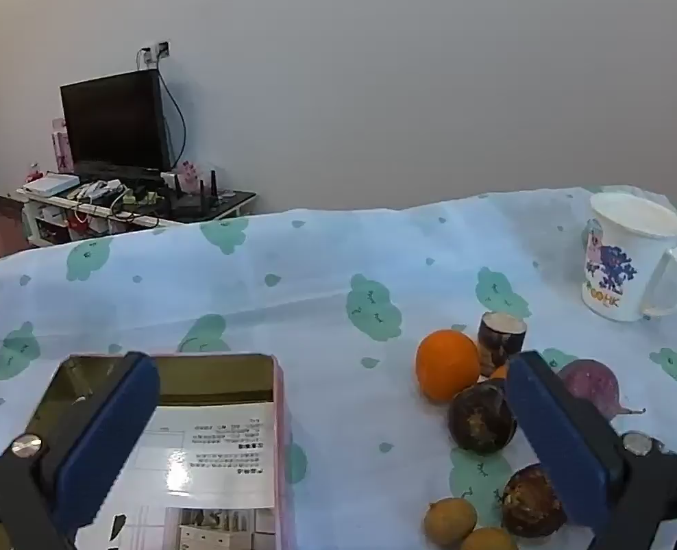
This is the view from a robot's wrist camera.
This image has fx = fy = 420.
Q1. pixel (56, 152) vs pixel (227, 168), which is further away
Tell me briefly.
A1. pixel (56, 152)

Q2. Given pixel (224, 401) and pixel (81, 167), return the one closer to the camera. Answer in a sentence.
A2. Pixel (224, 401) sits closer.

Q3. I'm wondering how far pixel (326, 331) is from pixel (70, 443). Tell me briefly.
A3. Roughly 10.8 inches.

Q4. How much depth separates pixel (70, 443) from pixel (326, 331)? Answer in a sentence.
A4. That's about 10.6 inches.

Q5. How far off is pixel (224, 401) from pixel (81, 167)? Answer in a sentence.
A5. It comes to 82.8 inches.

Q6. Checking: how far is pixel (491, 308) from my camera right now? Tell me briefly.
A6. Depth: 14.1 inches.

